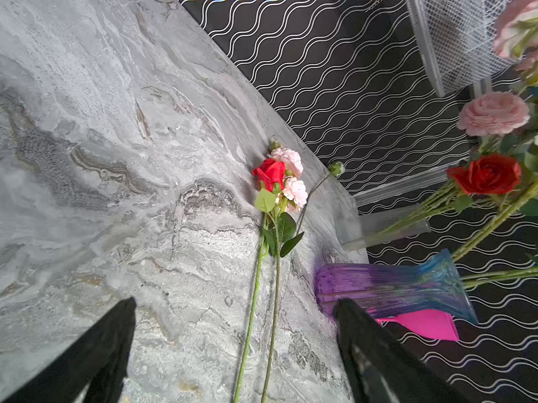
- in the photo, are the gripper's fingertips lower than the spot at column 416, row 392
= no
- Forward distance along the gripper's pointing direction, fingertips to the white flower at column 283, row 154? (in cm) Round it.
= 36
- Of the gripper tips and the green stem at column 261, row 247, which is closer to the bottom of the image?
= the gripper tips
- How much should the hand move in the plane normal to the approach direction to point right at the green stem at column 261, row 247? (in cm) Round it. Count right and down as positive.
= (4, 16)
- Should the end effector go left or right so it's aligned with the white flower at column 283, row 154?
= right
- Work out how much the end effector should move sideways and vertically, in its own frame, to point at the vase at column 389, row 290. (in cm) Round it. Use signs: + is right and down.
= (26, 23)
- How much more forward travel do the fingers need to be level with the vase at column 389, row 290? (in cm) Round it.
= 21
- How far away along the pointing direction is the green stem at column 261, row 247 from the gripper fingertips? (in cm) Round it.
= 23
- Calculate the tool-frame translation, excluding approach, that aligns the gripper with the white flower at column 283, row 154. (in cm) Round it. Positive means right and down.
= (10, 5)
